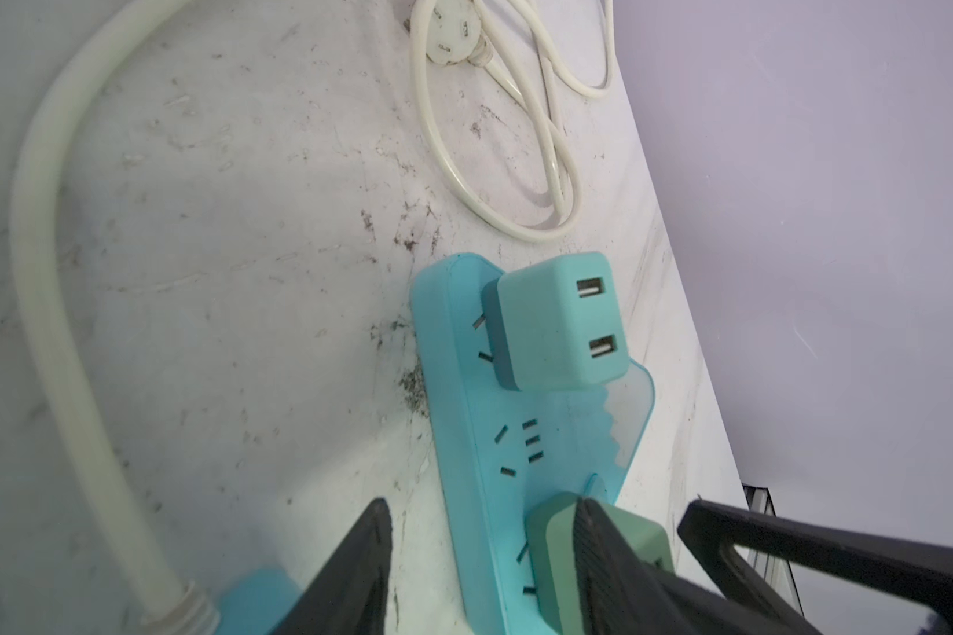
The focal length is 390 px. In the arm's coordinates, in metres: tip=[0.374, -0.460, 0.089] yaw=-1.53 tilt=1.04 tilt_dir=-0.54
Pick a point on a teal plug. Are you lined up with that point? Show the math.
Teal plug: at (550, 306)
Going straight down, the gripper lands at: (355, 500)
Offset right in the image ≈ 0.024 m
Offset up in the image ≈ 0.056 m
Image right, in the arm's axes = (cos(yaw), sin(yaw)) = (cos(-1.53), sin(-1.53)) = (0.041, -0.999)
Image up, in the arm's axes = (-sin(yaw), cos(yaw)) = (0.999, 0.041)
Move = offset right × image right + offset up × image up = 0.024 × (0.041, -0.999) + 0.056 × (0.999, 0.041) = (0.057, -0.022) m
Target = tip + move = (0.374, -0.460) + (0.057, -0.022) = (0.431, -0.482) m
Distance to move = √(0.057² + (-0.022)²) = 0.061 m
Lined up (within 0.02 m)? 0.061 ≥ 0.02, so no
